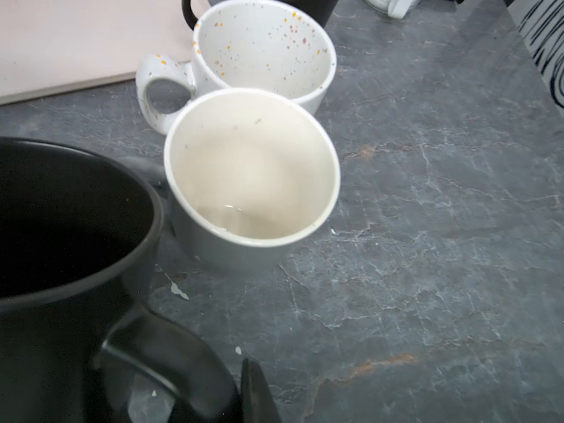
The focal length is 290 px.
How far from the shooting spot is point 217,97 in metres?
0.140

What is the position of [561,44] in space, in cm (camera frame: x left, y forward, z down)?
(-38.4, 50.6, -22.2)

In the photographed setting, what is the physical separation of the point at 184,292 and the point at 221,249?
95 millimetres

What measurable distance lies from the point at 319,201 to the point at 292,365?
0.378 ft

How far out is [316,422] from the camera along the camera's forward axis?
189 mm

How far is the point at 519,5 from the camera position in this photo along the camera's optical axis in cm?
57.4

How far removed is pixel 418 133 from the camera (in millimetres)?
335

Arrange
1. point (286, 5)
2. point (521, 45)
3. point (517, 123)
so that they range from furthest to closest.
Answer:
1. point (521, 45)
2. point (517, 123)
3. point (286, 5)

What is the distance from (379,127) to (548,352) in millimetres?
216

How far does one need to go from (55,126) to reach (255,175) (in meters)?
0.179

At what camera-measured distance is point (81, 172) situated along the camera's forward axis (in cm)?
9.8

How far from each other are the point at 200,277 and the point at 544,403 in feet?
0.849

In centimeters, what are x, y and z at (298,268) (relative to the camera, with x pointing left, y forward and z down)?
(-1.1, 22.9, 4.1)

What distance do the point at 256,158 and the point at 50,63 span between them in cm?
22.6

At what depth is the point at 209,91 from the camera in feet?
0.537

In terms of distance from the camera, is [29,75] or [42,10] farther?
[42,10]

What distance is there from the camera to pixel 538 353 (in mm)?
265

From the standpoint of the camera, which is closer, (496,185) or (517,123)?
(496,185)

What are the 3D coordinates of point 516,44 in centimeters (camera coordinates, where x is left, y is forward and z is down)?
(-30.6, 46.8, -21.1)

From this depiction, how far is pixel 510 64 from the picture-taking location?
442mm

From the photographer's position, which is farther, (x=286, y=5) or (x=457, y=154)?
(x=457, y=154)

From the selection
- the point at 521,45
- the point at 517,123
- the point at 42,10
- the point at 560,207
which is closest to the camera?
the point at 42,10

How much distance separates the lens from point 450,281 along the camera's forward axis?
268mm
